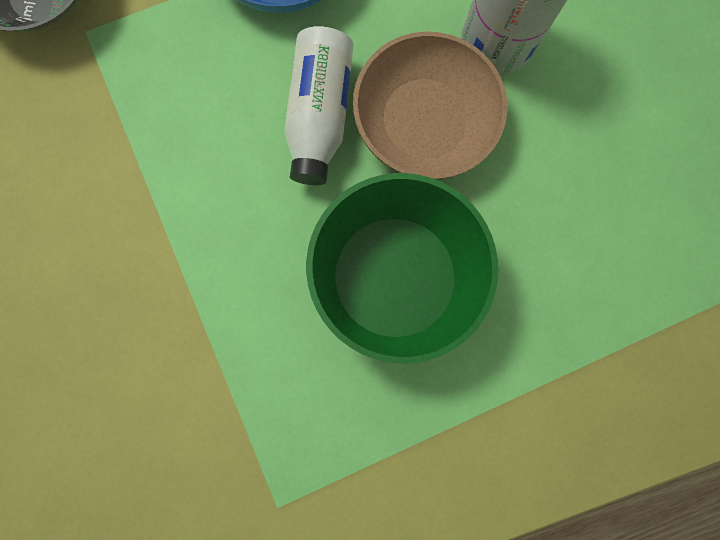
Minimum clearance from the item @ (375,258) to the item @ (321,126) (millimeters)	30
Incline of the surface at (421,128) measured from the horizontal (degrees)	0
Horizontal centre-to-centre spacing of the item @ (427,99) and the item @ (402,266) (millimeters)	140
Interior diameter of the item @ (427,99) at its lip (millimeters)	118
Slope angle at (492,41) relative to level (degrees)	90
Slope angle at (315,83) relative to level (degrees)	4
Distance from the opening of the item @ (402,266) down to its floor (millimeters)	61
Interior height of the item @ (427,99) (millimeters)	30
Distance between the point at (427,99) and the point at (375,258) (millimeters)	146
